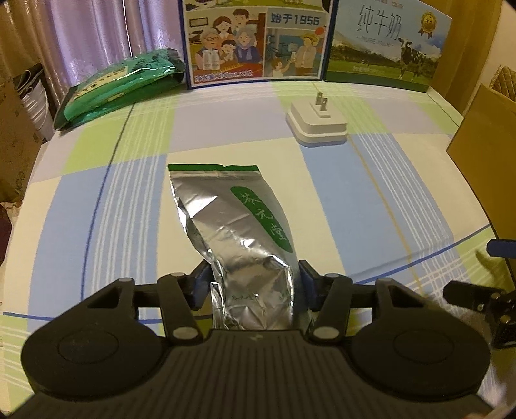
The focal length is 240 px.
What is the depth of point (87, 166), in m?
0.234
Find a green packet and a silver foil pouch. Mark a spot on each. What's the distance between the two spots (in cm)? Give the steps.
Green packet: pixel (133, 73), depth ≈ 27.6 cm
Silver foil pouch: pixel (232, 217), depth ≈ 14.1 cm
Gap in the image plane ≈ 25.7 cm
Depth gap = 27.6 - 14.1 = 13.5 cm
Total distance = sqrt(gap in the image plane^2 + depth gap^2) = sqrt(25.7^2 + 13.5^2) = 29.0 cm
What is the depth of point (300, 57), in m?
0.322
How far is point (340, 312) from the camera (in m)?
0.070
